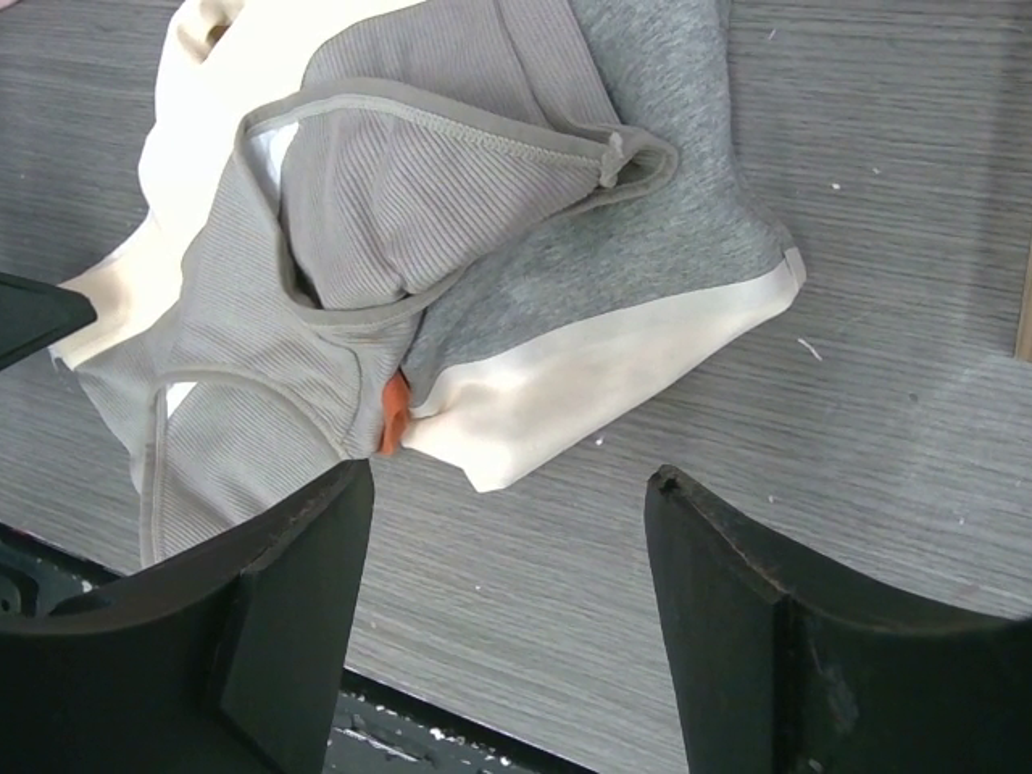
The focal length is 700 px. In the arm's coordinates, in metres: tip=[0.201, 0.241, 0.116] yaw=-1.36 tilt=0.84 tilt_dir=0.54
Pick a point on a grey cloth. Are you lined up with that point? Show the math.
Grey cloth: pixel (447, 136)
Going straight down, the gripper lands at: (602, 425)
Offset right in the picture ~ -0.033 m
Offset up in the picture ~ 0.086 m
Picture right, in the arm's axes = (cos(yaw), sin(yaw)) = (cos(-1.36), sin(-1.36)) = (0.209, -0.978)
Picture up, in the arm's axes = (-sin(yaw), cos(yaw)) = (0.978, 0.209)
Move = offset right * picture right + offset up * picture up = -0.033 * (0.209, -0.978) + 0.086 * (0.978, 0.209) = (0.077, 0.050) m
New position = tip + move = (0.201, 0.241) + (0.077, 0.050) = (0.278, 0.291) m
Length of the move = sqrt(0.077**2 + 0.050**2) = 0.092 m
Lined up (within 0.02 m)? 0.092 >= 0.02, so no
